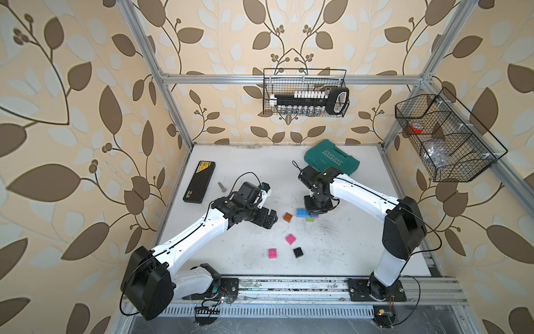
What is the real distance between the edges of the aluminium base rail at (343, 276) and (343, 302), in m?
0.083
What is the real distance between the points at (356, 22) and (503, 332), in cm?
112.3
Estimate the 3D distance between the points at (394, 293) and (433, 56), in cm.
94.9
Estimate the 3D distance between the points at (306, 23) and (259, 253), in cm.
92.8
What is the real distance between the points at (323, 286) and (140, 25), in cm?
121.1
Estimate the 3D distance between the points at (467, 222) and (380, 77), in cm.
66.7
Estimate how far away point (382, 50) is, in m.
0.843
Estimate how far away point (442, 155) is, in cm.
73.1
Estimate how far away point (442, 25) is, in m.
0.783
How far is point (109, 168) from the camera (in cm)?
67.8
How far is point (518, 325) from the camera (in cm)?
59.8
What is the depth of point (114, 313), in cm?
71.2
